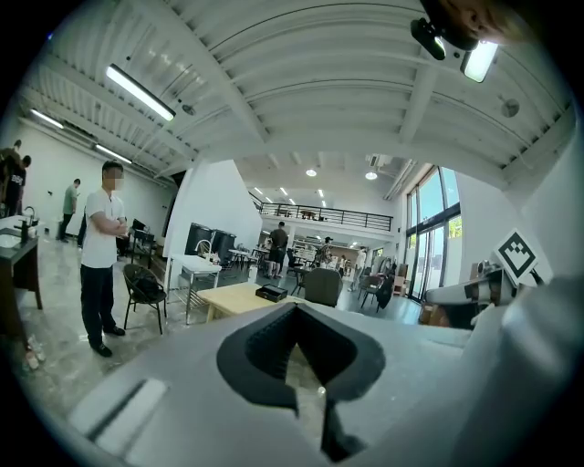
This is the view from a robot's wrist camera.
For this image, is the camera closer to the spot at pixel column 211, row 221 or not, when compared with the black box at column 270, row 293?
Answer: No.
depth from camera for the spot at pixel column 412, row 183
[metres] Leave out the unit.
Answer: 4.39
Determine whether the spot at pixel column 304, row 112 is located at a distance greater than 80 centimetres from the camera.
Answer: Yes.
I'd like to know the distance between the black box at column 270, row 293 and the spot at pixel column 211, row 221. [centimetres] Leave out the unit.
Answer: 302
